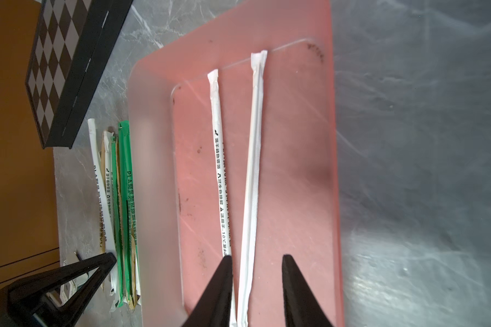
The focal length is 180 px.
how far in front of the tool tip is the black-and-grey chequered board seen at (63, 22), along the approach
Report lengths in cm. Answer in JSON.
=> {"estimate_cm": 25.4}
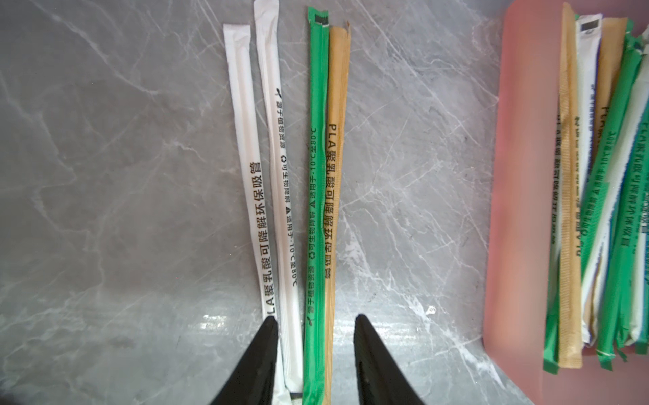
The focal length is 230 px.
how far in front of the tool tip is the tan paper-wrapped straw seen at (339, 34), along the approach
Report lengths in cm. Answer in JSON.
=> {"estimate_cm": 10.9}
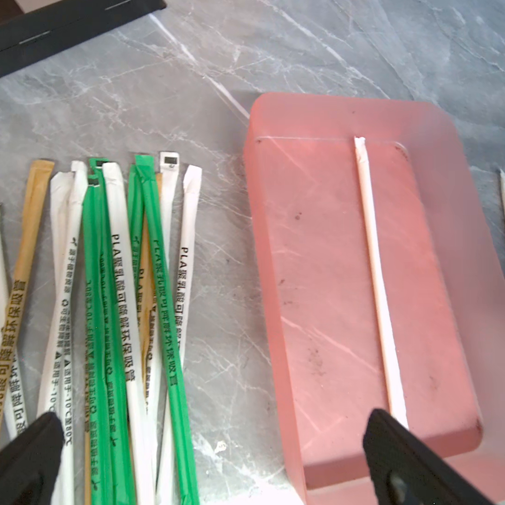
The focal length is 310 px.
how far in front of the tool tip is the white printed straw seen at (388, 343), along the approach
Report lengths in cm. Answer in JSON.
=> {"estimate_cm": 12.1}
